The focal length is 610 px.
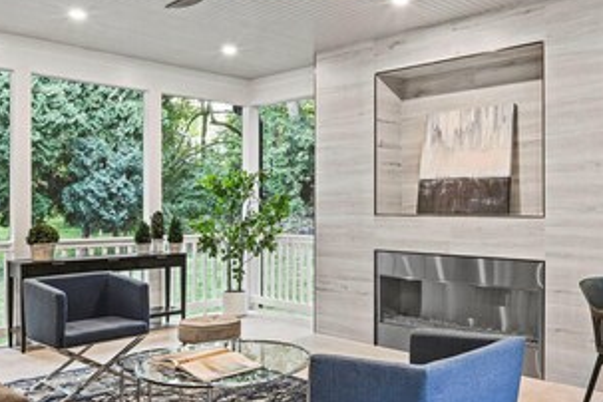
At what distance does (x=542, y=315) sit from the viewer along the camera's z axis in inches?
168

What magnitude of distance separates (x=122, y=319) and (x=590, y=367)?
11.0ft

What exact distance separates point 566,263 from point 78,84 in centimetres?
514

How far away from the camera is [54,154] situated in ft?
21.4

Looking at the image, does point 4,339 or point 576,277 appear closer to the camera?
point 576,277

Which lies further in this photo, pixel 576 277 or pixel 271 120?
pixel 271 120

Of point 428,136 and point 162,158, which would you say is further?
point 162,158

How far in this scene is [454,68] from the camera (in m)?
5.17

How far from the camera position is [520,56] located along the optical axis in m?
4.70

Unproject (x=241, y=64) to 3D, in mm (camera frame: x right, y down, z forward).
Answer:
(-607, -1479, 6820)

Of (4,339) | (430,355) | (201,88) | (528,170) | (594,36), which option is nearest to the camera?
(430,355)

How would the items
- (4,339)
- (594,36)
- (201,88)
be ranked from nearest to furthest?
(594,36), (4,339), (201,88)

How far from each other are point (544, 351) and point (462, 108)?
2.15 m

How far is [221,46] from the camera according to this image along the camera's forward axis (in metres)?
6.08

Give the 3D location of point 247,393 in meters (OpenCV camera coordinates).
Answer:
(-0.34, 1.29, 4.17)

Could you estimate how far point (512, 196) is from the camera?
4.75 meters

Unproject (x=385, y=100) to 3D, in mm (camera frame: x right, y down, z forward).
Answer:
(785, -918, 5550)

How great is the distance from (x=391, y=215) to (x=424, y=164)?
55 centimetres

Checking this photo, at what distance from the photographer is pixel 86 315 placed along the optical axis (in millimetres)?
4818

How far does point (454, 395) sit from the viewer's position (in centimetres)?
198

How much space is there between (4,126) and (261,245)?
267 cm

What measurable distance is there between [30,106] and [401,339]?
3.98 meters

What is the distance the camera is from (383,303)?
5.44 m
